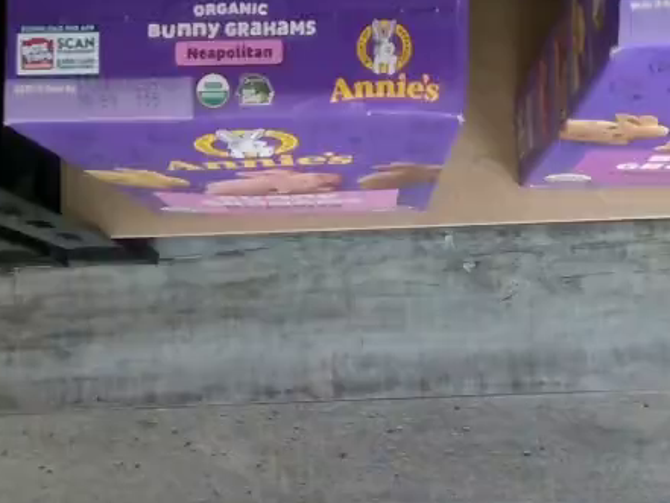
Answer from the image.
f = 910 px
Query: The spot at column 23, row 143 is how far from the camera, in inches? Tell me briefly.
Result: 16.9 inches or so.
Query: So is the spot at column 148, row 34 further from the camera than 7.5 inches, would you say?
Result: yes
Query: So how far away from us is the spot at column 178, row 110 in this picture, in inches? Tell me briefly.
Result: The spot at column 178, row 110 sits about 10.6 inches away.
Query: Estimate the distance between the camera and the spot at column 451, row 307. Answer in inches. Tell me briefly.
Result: 20.7 inches.
